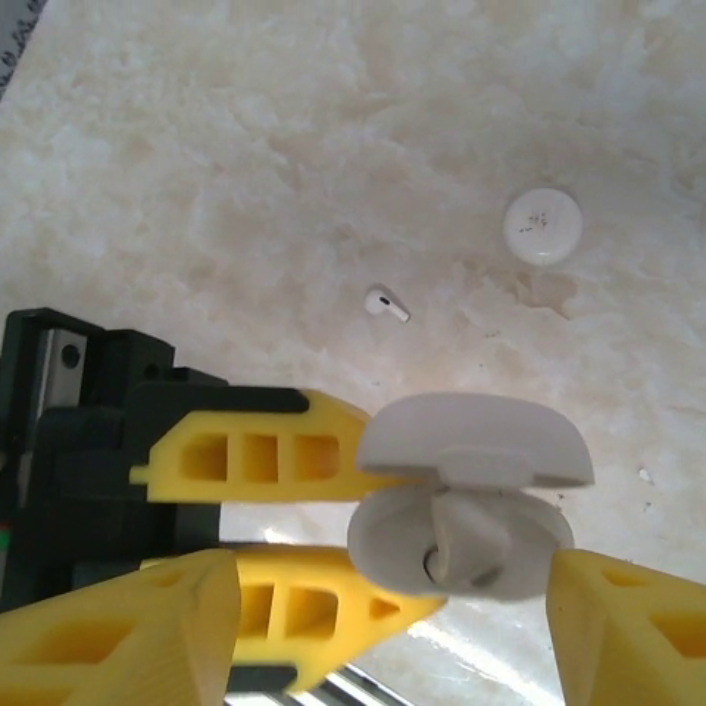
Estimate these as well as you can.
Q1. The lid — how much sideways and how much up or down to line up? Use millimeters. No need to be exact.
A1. right by 15 mm / up by 14 mm

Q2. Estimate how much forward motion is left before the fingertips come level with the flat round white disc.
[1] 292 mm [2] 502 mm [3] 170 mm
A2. [1] 292 mm

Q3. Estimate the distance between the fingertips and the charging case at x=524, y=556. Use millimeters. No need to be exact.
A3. 31 mm

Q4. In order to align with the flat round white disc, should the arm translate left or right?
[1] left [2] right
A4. [2] right

